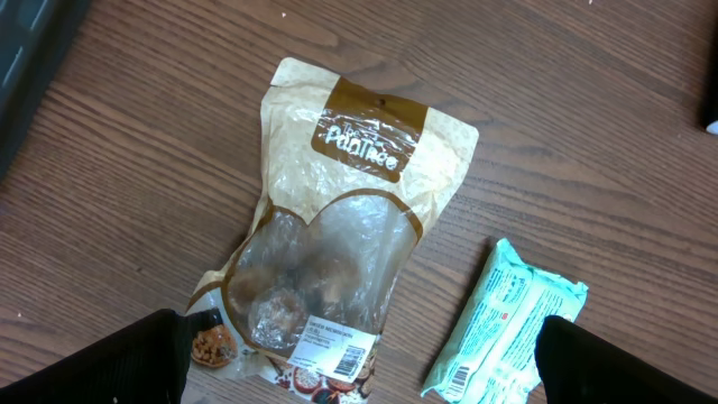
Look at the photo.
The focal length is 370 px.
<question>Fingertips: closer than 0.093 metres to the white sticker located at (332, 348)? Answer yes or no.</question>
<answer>no</answer>
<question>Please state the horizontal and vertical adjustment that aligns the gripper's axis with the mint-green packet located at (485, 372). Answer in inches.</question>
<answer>right: 3.6 inches, then down: 6.0 inches</answer>
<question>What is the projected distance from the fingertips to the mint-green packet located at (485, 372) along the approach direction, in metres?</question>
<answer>0.111 metres</answer>
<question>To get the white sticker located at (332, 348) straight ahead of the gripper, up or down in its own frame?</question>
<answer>down</answer>
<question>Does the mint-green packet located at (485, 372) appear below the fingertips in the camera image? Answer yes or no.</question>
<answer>yes</answer>
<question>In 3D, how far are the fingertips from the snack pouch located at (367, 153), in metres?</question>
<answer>0.171 metres</answer>
